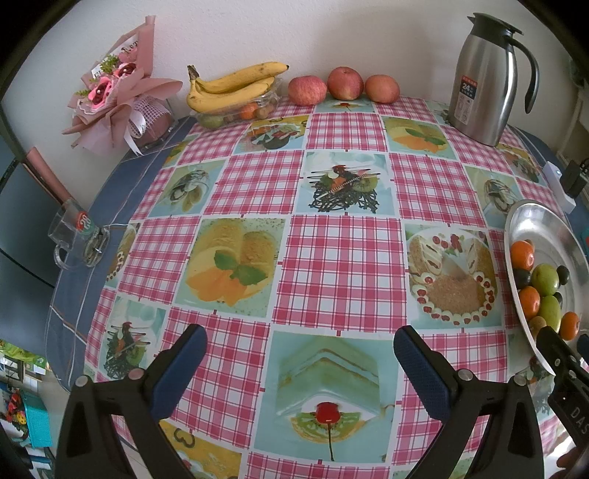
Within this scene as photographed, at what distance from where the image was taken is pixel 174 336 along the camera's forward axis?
0.208 m

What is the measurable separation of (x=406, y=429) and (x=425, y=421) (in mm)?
18

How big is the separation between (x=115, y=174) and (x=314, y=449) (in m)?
0.696

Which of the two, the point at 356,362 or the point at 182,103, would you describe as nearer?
the point at 356,362

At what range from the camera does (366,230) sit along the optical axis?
0.231 m

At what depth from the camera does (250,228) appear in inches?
10.06

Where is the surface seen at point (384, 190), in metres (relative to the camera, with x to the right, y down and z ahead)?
(0.104, -0.084, 0.252)

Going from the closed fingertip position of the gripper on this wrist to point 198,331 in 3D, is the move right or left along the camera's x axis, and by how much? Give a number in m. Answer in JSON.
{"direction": "left", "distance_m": 0.045}

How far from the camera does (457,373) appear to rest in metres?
0.061

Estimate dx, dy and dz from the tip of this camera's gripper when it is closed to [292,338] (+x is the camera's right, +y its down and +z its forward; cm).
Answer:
(-0.5, 3.4, 6.1)

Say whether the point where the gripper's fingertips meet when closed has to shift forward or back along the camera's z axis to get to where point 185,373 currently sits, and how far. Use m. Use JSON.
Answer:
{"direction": "back", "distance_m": 0.053}

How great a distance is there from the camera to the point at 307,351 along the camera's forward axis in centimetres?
18.4

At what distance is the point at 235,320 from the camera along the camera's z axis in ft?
0.679

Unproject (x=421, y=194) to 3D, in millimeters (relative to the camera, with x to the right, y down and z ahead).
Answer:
(153, -81, 243)

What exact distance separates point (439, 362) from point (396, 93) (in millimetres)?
477

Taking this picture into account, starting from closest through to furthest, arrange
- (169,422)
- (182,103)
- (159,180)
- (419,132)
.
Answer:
1. (169,422)
2. (419,132)
3. (159,180)
4. (182,103)

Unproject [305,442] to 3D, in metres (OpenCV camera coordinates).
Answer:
(0.006, 0.152, 0.144)

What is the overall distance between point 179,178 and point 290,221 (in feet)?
0.768

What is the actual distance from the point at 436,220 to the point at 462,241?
0.039m

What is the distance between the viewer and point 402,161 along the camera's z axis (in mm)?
274

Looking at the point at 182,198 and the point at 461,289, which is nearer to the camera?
the point at 461,289

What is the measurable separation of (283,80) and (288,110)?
10.5 cm

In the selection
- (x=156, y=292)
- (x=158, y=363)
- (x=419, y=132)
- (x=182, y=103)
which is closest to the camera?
(x=158, y=363)

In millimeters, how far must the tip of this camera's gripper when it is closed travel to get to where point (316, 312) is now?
72

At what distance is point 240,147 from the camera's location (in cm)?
33.7

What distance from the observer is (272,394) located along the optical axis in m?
0.169

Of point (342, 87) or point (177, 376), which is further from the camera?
point (342, 87)
